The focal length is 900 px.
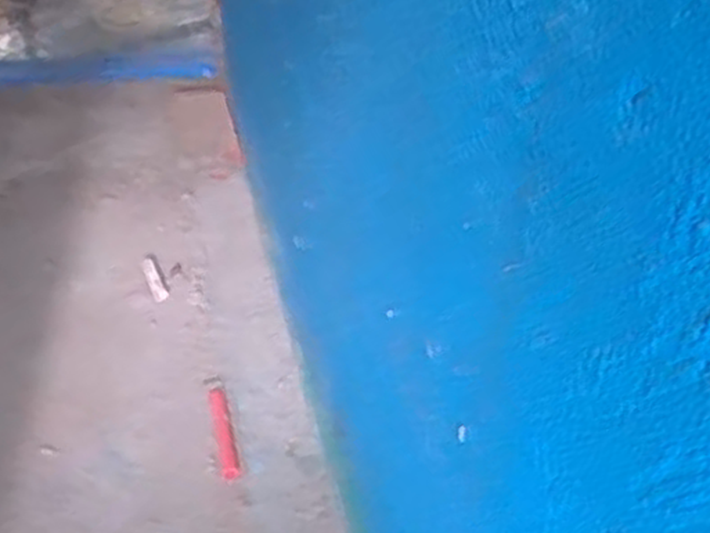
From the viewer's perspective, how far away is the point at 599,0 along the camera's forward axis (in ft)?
1.106

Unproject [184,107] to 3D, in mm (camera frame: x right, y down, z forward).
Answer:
(-306, -285, 1629)

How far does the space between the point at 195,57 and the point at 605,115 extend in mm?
1558

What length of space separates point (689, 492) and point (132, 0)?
1837 millimetres

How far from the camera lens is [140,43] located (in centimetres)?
186.1

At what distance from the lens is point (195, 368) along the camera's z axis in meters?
1.210

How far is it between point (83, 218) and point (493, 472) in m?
1.139

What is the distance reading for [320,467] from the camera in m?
1.028

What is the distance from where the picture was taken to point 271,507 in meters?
0.999

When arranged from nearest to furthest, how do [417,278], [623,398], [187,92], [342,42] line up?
[623,398] < [417,278] < [342,42] < [187,92]

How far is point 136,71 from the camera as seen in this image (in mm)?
1804

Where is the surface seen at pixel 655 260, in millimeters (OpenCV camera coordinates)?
(104, -2, 319)

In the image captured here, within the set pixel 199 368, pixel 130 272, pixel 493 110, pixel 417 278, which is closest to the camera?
pixel 493 110

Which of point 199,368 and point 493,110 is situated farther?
point 199,368

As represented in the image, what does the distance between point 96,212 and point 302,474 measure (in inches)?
27.09

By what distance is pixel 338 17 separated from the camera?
2.379ft

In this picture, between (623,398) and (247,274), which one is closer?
(623,398)

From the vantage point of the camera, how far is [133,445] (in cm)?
110.0

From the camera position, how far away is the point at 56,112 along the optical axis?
1696mm

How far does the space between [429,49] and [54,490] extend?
75.3 cm

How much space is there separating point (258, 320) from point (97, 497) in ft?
1.051

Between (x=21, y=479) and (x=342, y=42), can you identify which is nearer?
(x=342, y=42)

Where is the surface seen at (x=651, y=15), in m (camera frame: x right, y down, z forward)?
(0.097, -0.082, 0.306)
